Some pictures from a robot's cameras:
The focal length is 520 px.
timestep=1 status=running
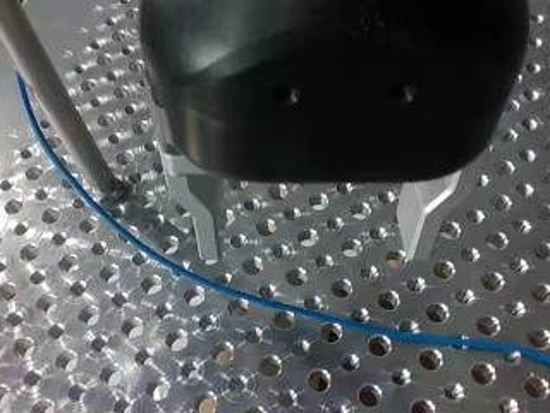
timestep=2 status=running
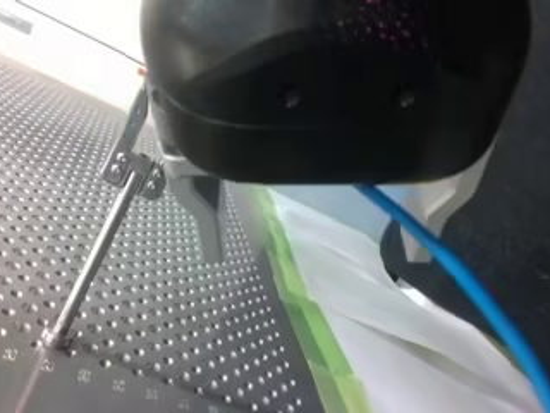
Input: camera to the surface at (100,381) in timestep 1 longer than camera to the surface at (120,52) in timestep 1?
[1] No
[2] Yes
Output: [1] No
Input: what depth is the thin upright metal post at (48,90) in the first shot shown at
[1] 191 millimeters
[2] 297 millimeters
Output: [1] 191 millimeters
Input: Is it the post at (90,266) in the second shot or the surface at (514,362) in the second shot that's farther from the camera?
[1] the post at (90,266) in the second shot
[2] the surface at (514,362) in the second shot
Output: [2] the surface at (514,362) in the second shot
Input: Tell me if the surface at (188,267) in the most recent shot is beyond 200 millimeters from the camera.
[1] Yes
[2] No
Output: [1] Yes
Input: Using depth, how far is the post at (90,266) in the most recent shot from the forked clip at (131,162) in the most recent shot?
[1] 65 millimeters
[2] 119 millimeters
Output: [1] 65 millimeters
